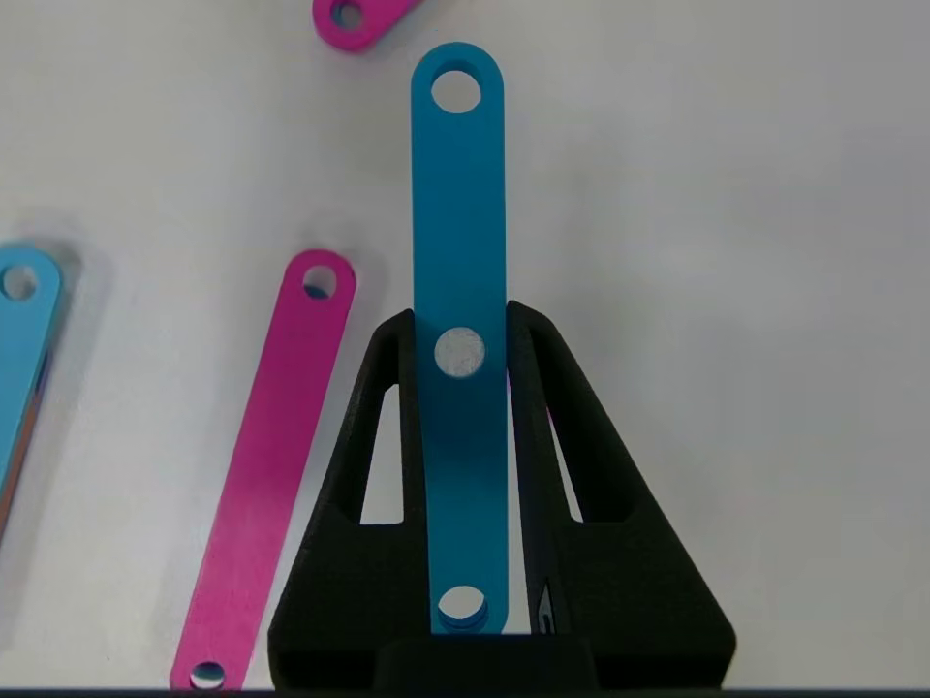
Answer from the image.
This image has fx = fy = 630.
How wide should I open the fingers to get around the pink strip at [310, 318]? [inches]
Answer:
It's about 0.7 inches across.
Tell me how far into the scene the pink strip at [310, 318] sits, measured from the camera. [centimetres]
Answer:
The pink strip at [310, 318] sits about 17.0 centimetres away.
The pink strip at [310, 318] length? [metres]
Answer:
Looks like 0.115 metres.
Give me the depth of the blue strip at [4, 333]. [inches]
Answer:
It's about 6.3 inches away.
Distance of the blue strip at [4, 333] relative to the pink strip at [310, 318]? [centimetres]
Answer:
approx 7.8 centimetres
